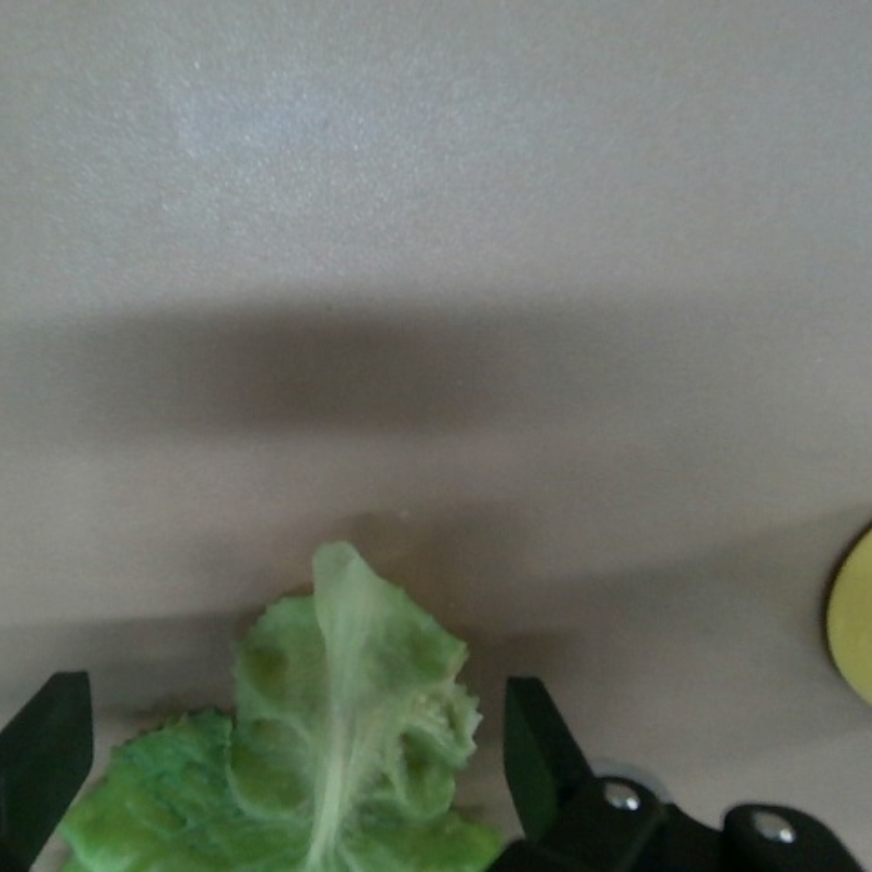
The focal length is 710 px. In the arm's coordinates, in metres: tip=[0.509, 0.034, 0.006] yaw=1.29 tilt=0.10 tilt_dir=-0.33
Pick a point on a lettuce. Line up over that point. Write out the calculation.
Lettuce: pixel (329, 776)
Going straight down, the gripper lands at: (305, 694)
Offset right in the picture ≈ 0.006 m
Offset up in the picture ≈ -0.019 m
Picture right, in the arm's axes = (cos(yaw), sin(yaw)) = (cos(1.29), sin(1.29)) = (0.277, 0.961)
Picture up, in the arm's axes = (-sin(yaw), cos(yaw)) = (-0.961, 0.277)
Move = offset right * picture right + offset up * picture up = 0.006 * (0.277, 0.961) + (-0.019) * (-0.961, 0.277) = (0.020, 0.001) m
Target = tip + move = (0.509, 0.034) + (0.020, 0.001) = (0.529, 0.035) m
Distance to move = sqrt(0.020^2 + 0.001^2) = 0.02002 m
Lined up already (within 0.02 m)? 0.02002 >= 0.02, so no
